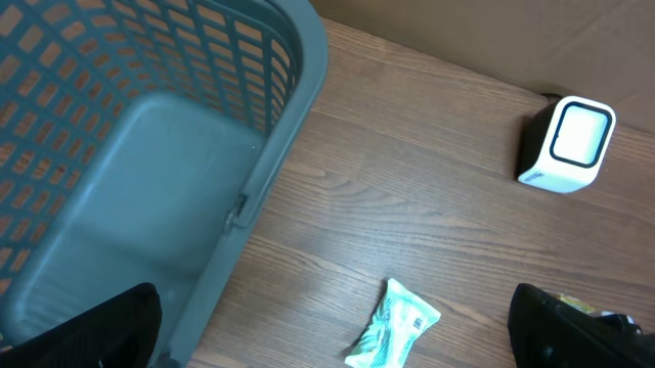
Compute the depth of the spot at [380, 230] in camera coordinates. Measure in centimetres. 48.9
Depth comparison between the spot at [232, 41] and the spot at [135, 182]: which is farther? spot at [135, 182]
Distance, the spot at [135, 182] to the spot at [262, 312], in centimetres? 25.4
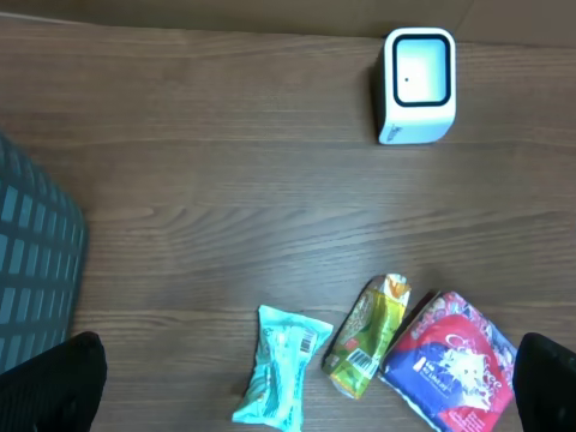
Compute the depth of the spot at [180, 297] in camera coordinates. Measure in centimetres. 46.4
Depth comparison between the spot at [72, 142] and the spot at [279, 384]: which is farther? spot at [72, 142]
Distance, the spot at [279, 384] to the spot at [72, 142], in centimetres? 38.7
